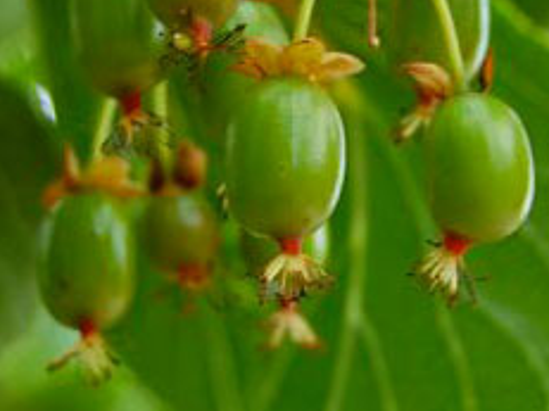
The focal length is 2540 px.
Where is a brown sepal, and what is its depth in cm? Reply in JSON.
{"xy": [298, 60], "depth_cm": 28.4}
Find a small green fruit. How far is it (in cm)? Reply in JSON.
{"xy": [284, 160], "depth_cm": 27.5}
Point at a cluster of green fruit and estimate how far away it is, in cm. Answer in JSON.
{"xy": [255, 134], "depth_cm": 27.7}
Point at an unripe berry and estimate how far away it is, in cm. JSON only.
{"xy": [115, 27], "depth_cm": 29.4}
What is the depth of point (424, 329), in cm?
37.5
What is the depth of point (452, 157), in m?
0.282
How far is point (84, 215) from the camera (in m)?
0.319
